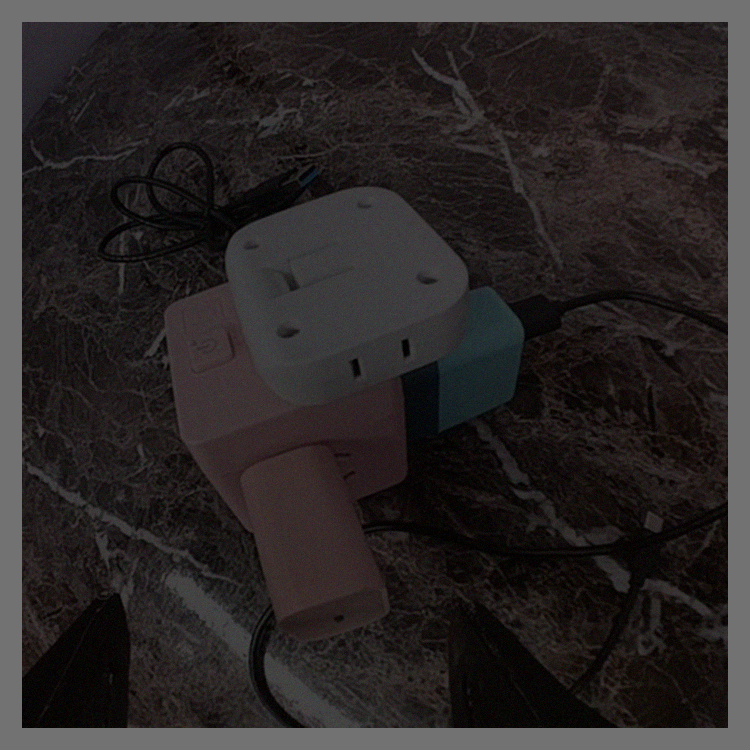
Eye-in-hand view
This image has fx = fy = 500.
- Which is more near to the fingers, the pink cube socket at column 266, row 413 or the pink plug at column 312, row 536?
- the pink plug
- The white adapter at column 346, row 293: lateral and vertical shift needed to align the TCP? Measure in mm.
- right 9 mm, up 53 mm
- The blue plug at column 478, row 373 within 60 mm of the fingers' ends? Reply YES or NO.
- NO
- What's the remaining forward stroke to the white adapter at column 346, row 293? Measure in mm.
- roughly 55 mm
